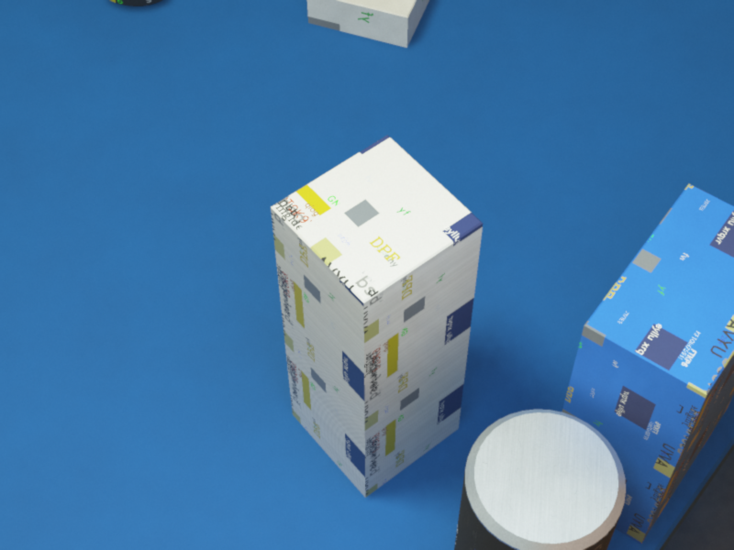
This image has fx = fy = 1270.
1. What depth would a depth sensor at the camera report for point <720, 138>? A rough figure will do. Answer in a sentence.
The range from the camera to point <720, 138> is 33 in.
2. What depth would a depth sensor at the camera report for the box at <661, 355>? A rough figure will do. Answer in a sentence.
The range from the camera to the box at <661, 355> is 22 in.
3. What depth would a depth sensor at the camera report for point <489, 130>? A rough figure will do. Answer in a sentence.
The range from the camera to point <489, 130> is 33 in.
4. What depth would a depth sensor at the camera report for point <328, 406>? A rough figure will do. Answer in a sentence.
The range from the camera to point <328, 406> is 26 in.
5. What depth would a depth sensor at the camera report for point <16, 301>? A rough figure will do. Answer in a sentence.
The range from the camera to point <16, 301> is 30 in.
6. What depth would a depth sensor at the camera report for point <398, 523>? A rough figure will do. Answer in a sentence.
The range from the camera to point <398, 523> is 27 in.
7. Tell me the distance between the camera and point <349, 287>. A rough figure will do. Answer in a sentence.
Point <349, 287> appears at a camera distance of 21 in.
8. From this vantage point, how far off is point <558, 21>? A rough figure will do. Answer in a sentence.
The range from the camera to point <558, 21> is 36 in.
